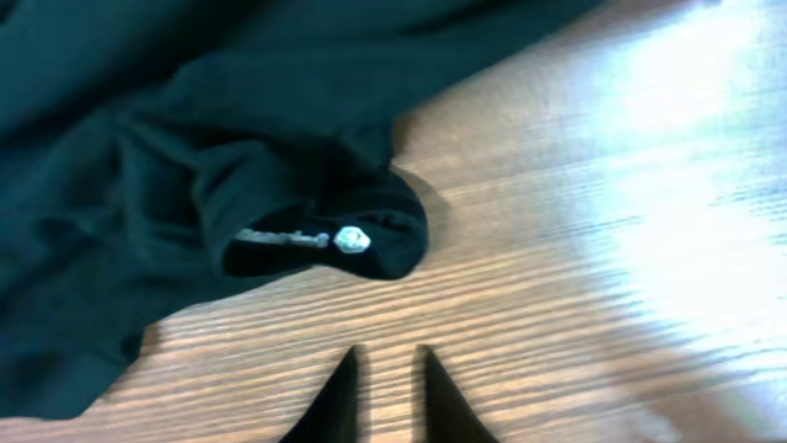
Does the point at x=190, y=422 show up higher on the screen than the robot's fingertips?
no
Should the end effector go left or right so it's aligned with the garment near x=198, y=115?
left
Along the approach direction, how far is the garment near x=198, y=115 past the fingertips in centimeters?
approx. 15.2 cm
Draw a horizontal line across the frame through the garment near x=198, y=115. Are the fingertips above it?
no
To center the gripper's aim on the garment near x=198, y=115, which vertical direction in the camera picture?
up
